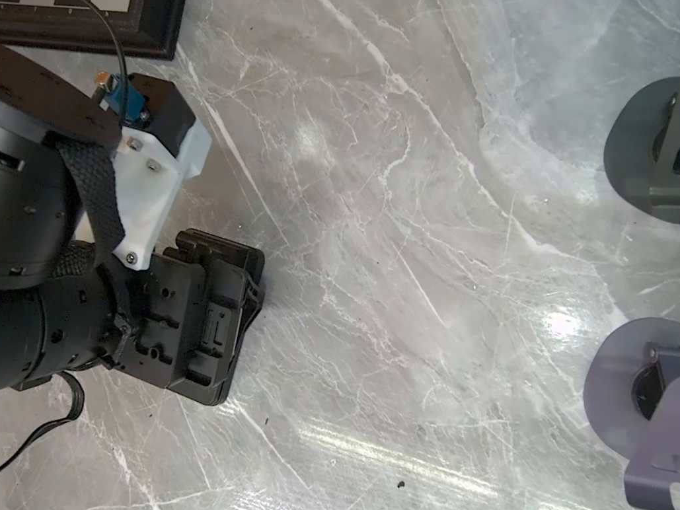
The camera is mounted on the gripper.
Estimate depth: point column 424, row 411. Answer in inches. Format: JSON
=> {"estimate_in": 11.5}
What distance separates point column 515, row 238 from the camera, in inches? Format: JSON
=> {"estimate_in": 11.3}
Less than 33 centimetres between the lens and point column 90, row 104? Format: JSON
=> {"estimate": true}
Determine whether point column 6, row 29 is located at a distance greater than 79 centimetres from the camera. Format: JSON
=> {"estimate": false}
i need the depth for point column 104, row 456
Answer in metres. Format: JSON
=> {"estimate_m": 0.367}
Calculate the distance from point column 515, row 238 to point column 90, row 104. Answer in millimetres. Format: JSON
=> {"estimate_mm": 240}
